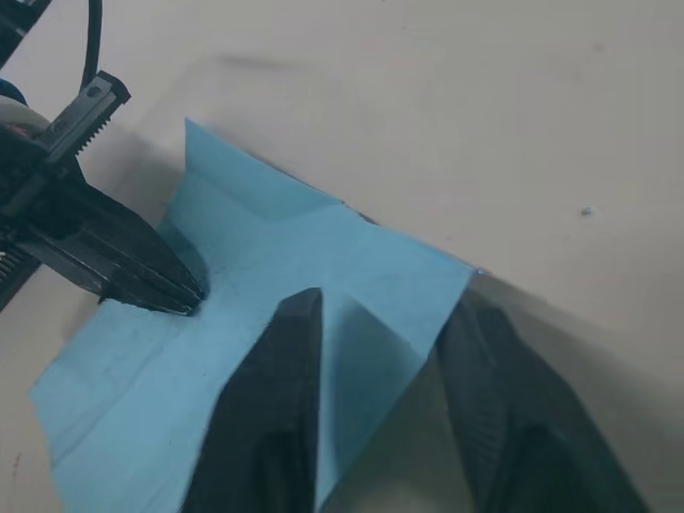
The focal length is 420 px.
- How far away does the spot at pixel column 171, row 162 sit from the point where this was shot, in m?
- 0.201 metres.
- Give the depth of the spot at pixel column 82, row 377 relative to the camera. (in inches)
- Estimated at 6.4 inches.
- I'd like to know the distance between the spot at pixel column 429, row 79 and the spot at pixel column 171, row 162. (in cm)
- Looks like 12.8 centimetres.
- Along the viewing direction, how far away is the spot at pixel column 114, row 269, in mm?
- It's about 146 millimetres away.
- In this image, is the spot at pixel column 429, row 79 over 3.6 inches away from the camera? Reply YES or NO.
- YES
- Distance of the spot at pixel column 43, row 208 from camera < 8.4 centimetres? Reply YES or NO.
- NO
